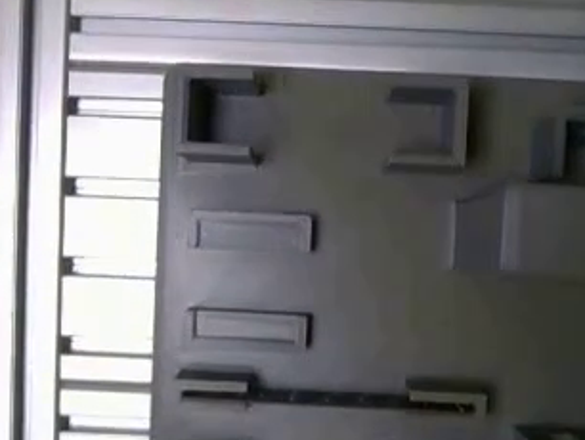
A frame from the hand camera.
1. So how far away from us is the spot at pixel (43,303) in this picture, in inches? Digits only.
14.8
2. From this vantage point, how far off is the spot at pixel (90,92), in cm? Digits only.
37.8
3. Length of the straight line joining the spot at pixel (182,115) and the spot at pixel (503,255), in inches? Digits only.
6.4
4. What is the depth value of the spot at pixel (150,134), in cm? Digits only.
37.6
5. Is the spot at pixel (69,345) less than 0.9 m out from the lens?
Yes
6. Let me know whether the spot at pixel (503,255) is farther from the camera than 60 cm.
No
